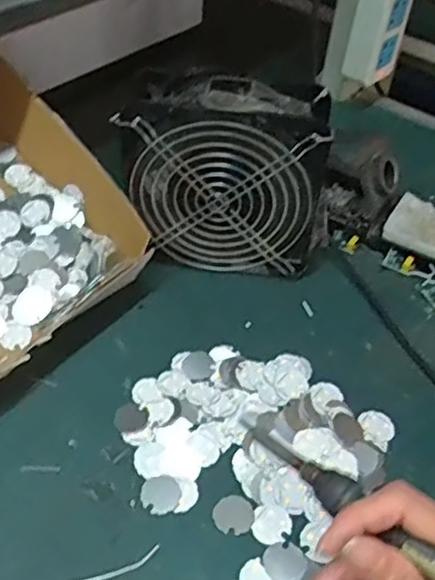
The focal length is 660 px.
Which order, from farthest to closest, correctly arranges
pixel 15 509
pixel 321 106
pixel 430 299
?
pixel 430 299, pixel 321 106, pixel 15 509

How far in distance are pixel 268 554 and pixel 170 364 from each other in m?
0.15

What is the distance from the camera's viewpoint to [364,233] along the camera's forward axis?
58.2 centimetres

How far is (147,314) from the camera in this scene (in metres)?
0.52

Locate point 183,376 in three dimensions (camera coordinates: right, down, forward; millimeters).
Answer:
(-25, 63, 475)

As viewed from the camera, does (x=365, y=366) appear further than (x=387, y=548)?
Yes

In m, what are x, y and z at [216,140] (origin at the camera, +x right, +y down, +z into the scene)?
(-0.001, -0.107, 0.472)

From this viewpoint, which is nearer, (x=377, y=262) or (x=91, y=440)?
(x=91, y=440)

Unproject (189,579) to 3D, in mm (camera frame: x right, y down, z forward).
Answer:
(-16, 167, 379)

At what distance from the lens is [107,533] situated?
0.39 metres

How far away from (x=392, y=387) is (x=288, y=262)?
0.426 feet

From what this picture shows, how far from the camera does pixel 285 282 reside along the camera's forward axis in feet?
1.79

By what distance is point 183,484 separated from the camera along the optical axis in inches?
16.47

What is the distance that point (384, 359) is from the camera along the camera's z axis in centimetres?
50.1

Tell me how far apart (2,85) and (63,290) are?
19.2 centimetres

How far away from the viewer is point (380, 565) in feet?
0.97

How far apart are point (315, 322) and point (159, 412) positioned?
0.491 feet

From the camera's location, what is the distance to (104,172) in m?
0.52

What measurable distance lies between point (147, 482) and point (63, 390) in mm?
95

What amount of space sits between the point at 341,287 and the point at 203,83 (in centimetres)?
19.8

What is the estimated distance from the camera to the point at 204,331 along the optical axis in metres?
0.52

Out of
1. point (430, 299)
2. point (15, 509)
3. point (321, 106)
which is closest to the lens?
point (15, 509)

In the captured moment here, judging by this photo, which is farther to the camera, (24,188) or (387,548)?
(24,188)
